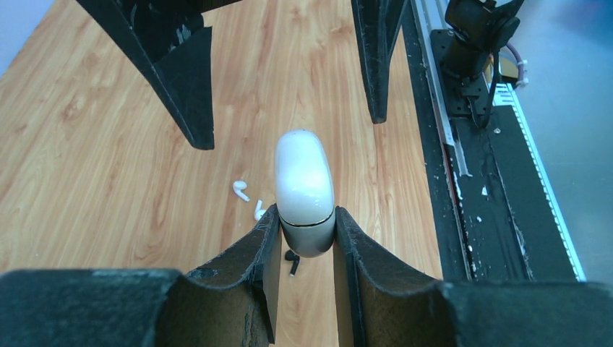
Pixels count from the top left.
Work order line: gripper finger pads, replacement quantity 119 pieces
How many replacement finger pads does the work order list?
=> The work order lists 119 pieces.
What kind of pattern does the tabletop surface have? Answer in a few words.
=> Wood grain
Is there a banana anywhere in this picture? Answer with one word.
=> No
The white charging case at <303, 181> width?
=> Approx. 2.1 centimetres.
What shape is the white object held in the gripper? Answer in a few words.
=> Rounded, elongated capsule
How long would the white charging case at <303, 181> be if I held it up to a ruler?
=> Approx. 5.3 centimetres.
